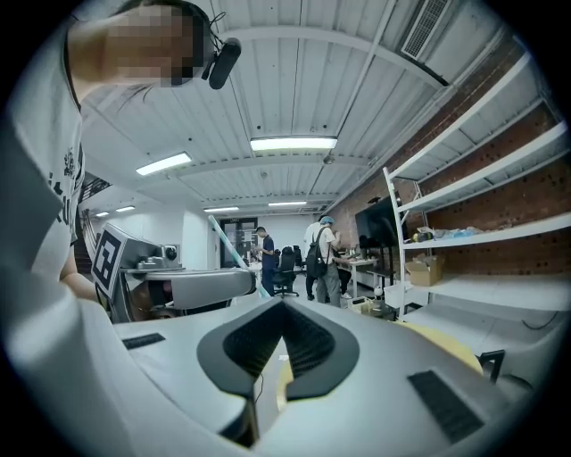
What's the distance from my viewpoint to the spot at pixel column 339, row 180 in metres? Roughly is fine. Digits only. 3.1
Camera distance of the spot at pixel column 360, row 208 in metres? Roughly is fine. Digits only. 2.8
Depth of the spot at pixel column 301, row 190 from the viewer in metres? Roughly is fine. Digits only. 3.7
